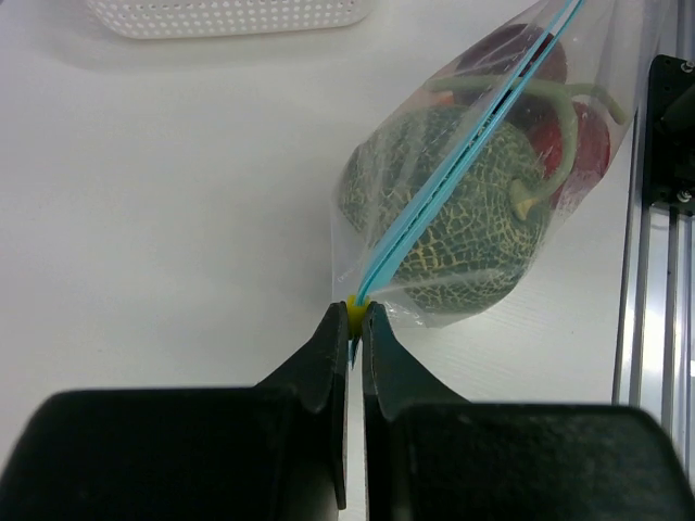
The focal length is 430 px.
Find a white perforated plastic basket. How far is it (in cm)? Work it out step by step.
Pixel: (134, 18)
Edges: (100, 19), (359, 19)
Apparent span = 359 − 100 = 259 px
Actual span ≈ 26.4 cm
Depth = focal length × actual span ÷ apparent span = 430 × 26.4 ÷ 259 = 43.8 cm
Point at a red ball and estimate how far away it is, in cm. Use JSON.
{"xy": [546, 130], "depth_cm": 21.0}
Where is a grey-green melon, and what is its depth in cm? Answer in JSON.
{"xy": [474, 252], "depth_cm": 19.7}
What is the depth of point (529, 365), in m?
0.375
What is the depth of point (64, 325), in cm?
35.4
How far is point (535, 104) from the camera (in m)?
0.205
